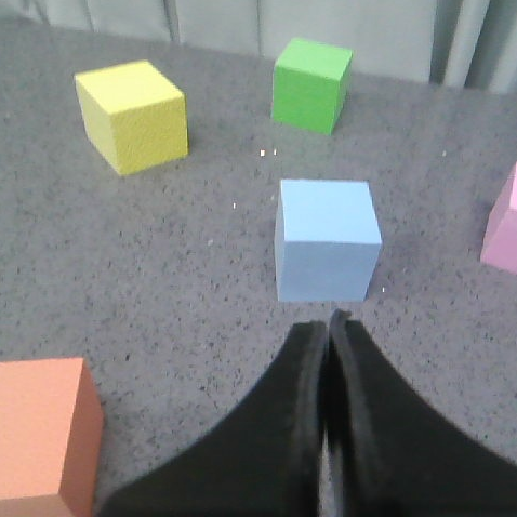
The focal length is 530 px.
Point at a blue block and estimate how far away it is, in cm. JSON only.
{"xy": [326, 239], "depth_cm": 31.7}
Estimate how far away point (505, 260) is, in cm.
39.9
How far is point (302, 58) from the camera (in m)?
0.479
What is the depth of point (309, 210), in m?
0.334
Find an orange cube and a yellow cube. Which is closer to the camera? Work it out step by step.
Orange cube: at (34, 431), depth ≈ 21.7 cm
Yellow cube: at (131, 116), depth ≈ 39.3 cm
Compare the depths: 21.7 < 39.3
Closer: orange cube
